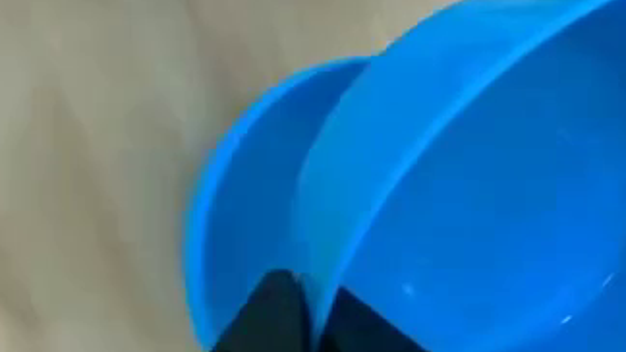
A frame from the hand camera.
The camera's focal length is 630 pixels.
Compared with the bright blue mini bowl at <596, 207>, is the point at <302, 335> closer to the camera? yes
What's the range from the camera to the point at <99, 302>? 36.9 cm
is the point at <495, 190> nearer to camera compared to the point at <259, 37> yes
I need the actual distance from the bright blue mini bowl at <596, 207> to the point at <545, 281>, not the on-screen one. 2.2 cm
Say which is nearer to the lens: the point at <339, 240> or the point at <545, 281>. the point at <339, 240>
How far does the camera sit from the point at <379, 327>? 8.4 cm
